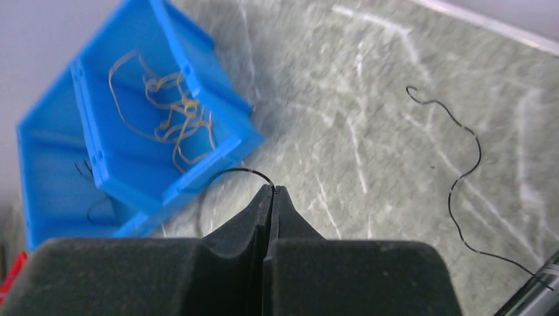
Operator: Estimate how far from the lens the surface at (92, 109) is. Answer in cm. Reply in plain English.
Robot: The distance from the camera to the surface at (92, 109) is 33.8 centimetres.
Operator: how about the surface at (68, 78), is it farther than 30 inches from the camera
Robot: No.
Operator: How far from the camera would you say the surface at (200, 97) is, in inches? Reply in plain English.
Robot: In camera coordinates, the surface at (200, 97) has a depth of 10.5 inches.
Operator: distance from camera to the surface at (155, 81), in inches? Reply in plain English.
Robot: From where the picture was taken, the surface at (155, 81) is about 17.2 inches away.
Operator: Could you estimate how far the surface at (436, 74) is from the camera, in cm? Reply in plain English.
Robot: In this image, the depth of the surface at (436, 74) is roughly 27.9 centimetres.
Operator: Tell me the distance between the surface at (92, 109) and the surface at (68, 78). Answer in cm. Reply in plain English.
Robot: The distance from the surface at (92, 109) to the surface at (68, 78) is 9.9 centimetres.
